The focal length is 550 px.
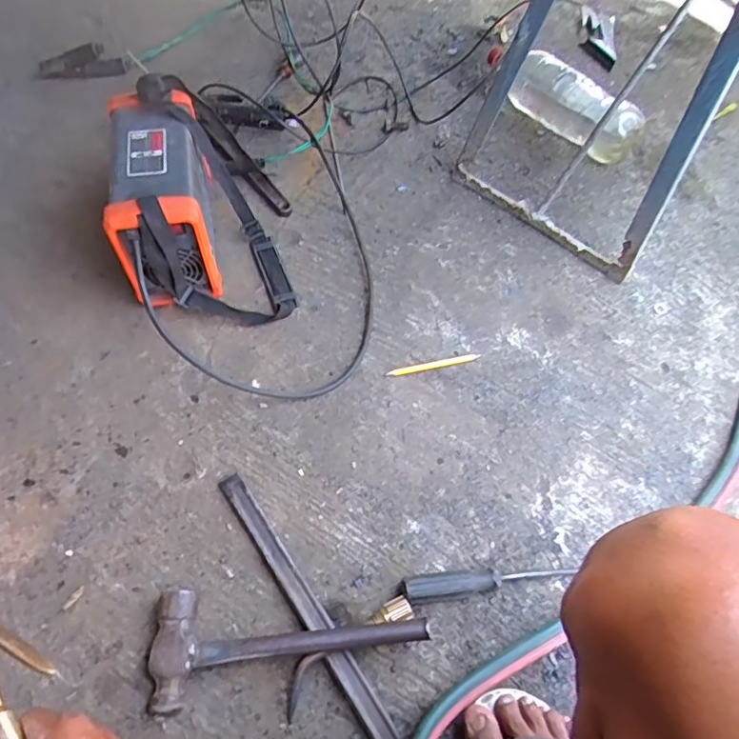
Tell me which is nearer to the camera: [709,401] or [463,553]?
[463,553]

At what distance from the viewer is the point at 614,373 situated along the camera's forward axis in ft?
2.427

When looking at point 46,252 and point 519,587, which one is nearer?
point 519,587

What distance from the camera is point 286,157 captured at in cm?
88.1

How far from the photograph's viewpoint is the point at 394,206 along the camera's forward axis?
0.848 metres

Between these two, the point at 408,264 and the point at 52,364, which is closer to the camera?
the point at 52,364

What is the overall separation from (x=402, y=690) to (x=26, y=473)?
477 mm

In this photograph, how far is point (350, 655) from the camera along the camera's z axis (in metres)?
0.554

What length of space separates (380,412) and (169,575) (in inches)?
11.69

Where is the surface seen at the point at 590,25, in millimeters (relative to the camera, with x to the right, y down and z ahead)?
(430, -669, 1071)

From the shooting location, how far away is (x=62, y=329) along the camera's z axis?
2.379 feet

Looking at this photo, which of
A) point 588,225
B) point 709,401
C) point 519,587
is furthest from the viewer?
point 588,225

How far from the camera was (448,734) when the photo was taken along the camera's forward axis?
0.538 metres

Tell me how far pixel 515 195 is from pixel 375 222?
0.229 meters

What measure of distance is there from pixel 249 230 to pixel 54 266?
272 millimetres

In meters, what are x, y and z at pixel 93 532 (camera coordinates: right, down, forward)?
(-0.300, 0.178, 0.600)

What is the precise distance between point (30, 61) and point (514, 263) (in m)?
0.906

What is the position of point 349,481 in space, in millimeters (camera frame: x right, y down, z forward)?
(-24, 131, 644)

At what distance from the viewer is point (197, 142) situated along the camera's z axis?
2.363 ft

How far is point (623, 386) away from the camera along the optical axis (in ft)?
2.399

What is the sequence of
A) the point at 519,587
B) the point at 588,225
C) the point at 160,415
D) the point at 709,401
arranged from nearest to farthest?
the point at 519,587
the point at 160,415
the point at 709,401
the point at 588,225

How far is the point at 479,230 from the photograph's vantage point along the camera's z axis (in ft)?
2.728

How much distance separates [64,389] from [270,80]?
64.9 cm
